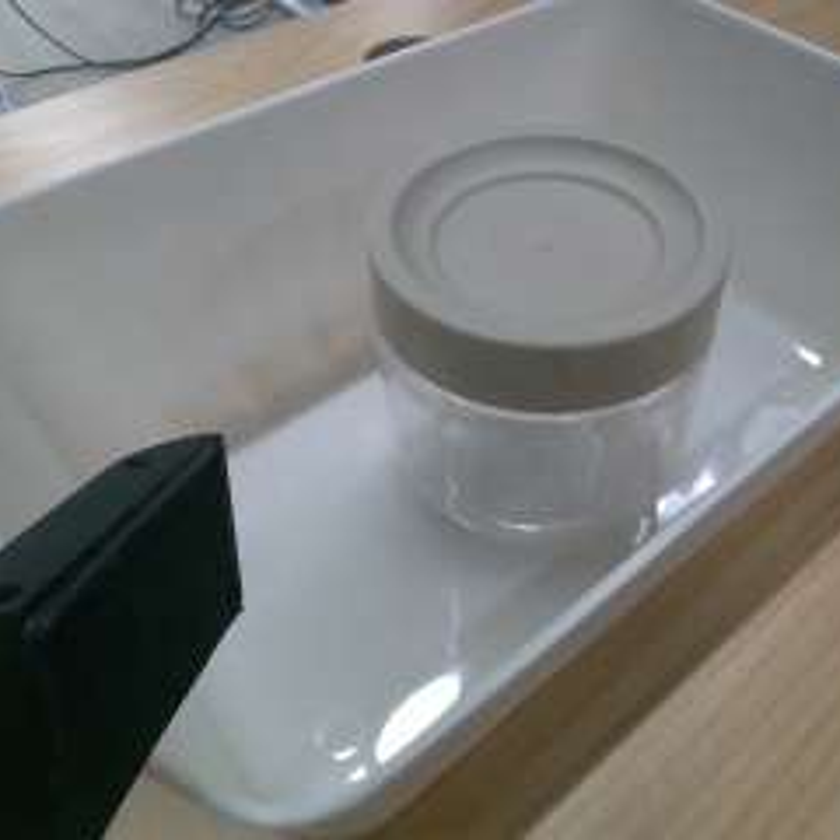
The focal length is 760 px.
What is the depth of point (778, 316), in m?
0.268
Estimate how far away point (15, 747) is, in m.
0.060
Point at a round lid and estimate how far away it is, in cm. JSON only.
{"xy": [551, 250], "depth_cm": 16.7}
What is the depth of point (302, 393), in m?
0.246
